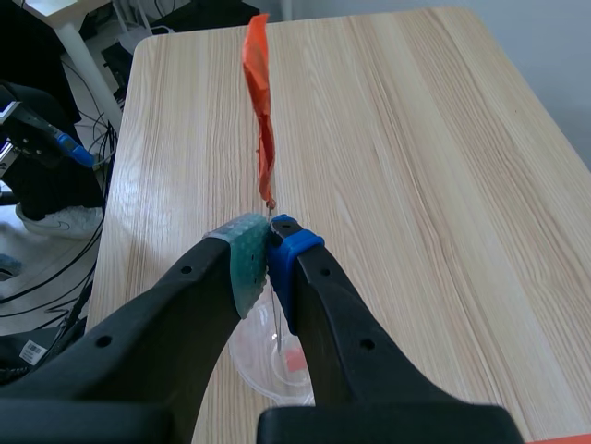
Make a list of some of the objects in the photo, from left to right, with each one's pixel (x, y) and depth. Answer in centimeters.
white sneaker: [78, 222]; 119.1 cm
clear plastic cup: [283, 377]; 33.5 cm
red object: [295, 359]; 34.3 cm

